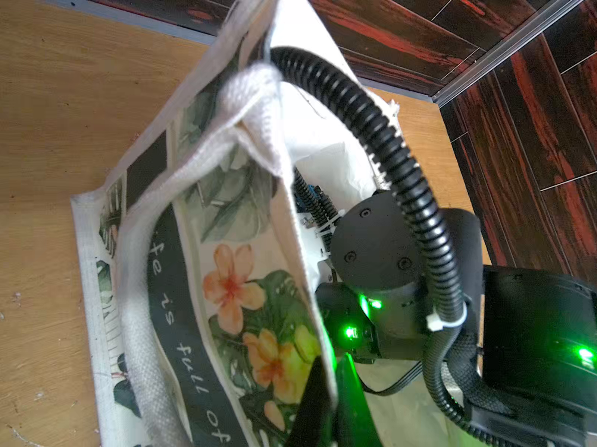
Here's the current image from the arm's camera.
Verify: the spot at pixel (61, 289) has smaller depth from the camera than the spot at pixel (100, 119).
Yep.
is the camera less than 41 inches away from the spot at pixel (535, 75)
Yep.
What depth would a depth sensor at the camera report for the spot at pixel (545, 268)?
It's about 23.7 inches away.
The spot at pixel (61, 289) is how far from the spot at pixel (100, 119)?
Best guess: 7.2 inches.
